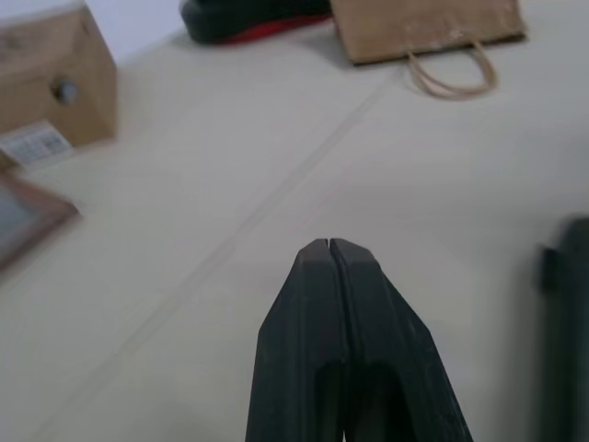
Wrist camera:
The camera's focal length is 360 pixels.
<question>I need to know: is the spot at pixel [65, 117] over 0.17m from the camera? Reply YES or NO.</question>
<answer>YES</answer>
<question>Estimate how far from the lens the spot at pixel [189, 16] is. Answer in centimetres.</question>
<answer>50.2</answer>
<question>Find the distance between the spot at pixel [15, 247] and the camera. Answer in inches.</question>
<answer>10.3</answer>
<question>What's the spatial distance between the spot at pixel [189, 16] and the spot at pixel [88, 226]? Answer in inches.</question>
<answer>14.4</answer>
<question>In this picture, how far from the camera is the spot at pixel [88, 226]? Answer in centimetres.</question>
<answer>28.3</answer>
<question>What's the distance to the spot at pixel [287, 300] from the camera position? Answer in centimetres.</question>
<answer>7.0</answer>
